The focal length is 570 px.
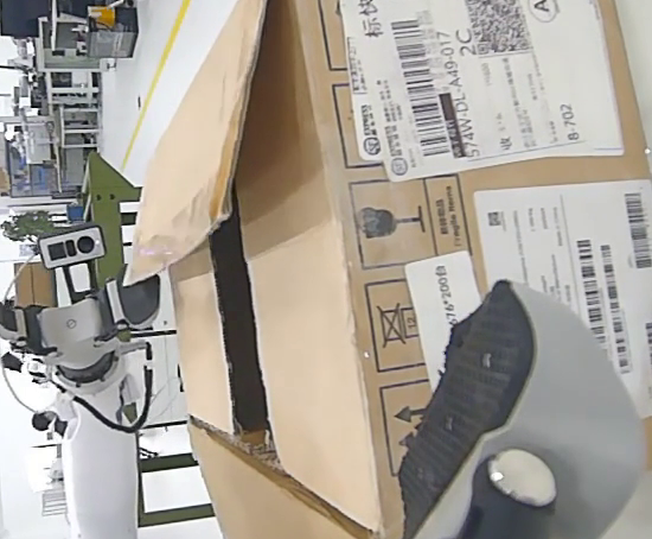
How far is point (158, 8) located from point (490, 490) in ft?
12.81

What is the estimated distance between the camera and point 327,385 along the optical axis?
0.23 meters

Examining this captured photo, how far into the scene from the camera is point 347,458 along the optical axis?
228mm

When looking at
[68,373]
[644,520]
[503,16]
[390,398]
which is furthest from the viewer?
[68,373]

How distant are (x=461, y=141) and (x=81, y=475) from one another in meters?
0.50

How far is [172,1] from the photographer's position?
3098 millimetres

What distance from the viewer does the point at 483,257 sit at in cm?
24.2

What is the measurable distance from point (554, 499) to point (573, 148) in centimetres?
21.6

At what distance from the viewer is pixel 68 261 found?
50.1 cm

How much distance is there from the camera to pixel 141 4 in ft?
12.73

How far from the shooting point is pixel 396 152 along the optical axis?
0.23m

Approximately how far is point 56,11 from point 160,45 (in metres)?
1.04

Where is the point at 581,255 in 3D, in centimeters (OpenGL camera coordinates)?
(10.4, 0.6, -26.2)

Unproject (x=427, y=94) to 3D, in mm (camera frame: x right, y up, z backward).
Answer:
(38, 70, -240)

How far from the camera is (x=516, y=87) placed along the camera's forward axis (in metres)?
0.26

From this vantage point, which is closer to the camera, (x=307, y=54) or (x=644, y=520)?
(x=307, y=54)

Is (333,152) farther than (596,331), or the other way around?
(596,331)

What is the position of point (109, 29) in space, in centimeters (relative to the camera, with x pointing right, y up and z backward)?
(-159.5, 179.2, -396.1)

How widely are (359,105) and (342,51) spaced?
22mm

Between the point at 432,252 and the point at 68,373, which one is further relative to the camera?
the point at 68,373

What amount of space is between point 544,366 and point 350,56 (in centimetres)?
17.2

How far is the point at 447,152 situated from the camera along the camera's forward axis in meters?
0.24

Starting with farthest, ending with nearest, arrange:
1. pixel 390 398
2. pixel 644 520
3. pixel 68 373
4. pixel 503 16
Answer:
pixel 68 373 → pixel 644 520 → pixel 503 16 → pixel 390 398
